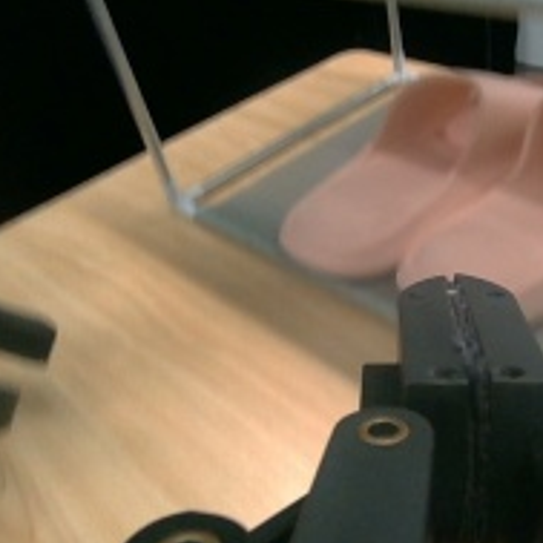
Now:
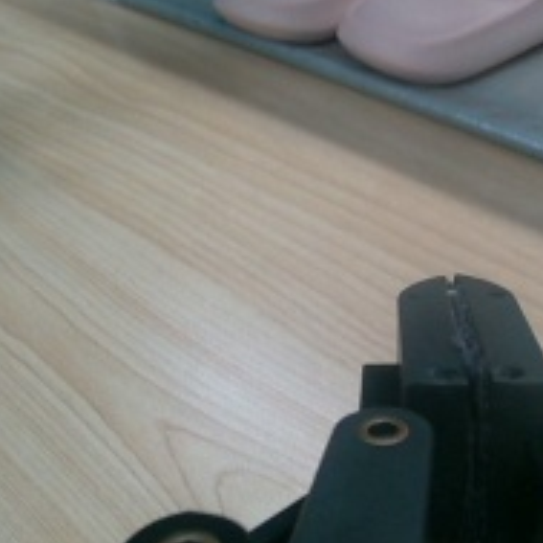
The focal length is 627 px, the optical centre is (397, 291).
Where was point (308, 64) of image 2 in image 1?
[367, 307]
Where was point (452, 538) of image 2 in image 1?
on the gripper
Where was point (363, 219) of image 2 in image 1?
hidden
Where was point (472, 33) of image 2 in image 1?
[531, 286]
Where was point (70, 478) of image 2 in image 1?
out of view
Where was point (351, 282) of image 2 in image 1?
out of view
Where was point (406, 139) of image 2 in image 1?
hidden
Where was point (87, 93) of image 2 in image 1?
[160, 333]
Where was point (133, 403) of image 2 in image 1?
out of view
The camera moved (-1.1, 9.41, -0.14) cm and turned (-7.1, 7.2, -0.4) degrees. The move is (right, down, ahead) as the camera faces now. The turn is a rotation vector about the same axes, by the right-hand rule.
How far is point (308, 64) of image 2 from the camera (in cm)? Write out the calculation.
Match in image 1: (367, 307)
Lens distortion: small
Without the rotation = (367, 307) rotated by (7.1, -7.2, 0.4) degrees = (287, 228)
Disparity in y = 228 - 64 = 164 px
Pixels from centre = 228 - 291 = -63 px
Depth = (focal length * move down - pixels from centre * move ahead) / disparity = (627 * 9.41 - (-63) * (-0.14)) / 164 = (5900.07 - 8.82) / 164 = 5891.25 / 164 = 35.9 cm
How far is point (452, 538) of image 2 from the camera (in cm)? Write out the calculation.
Match in image 1: it moves with the camera, so can't triangulate
Depth by eye ≈ 8.0 cm
